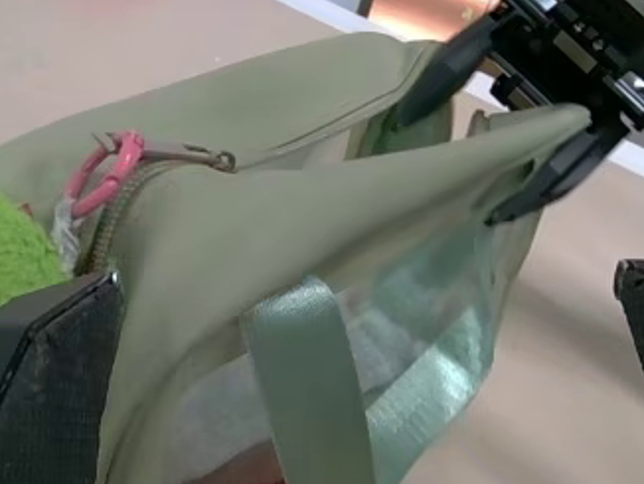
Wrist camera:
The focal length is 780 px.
**Question:** whats closer to the camera pixel [352, 153] or pixel [129, 157]
**Answer:** pixel [129, 157]

**Question:** How far from the camera would you say pixel [403, 121] is?
**Answer:** 29.1 cm

**Question:** Tell me the depth offset from pixel [425, 427] to pixel [532, 46].
**Answer:** 6.7 cm

**Question:** What's the range from the camera to pixel [409, 425]?
**Answer:** 24.3 cm

**Question:** Estimate, in the real 3D scene, the distance from pixel [409, 425] to pixel [532, 46].
**Answer:** 16.6 cm

**Question:** How far does pixel [346, 143] lie from the point of view of this shot?
**Answer:** 27.7 cm

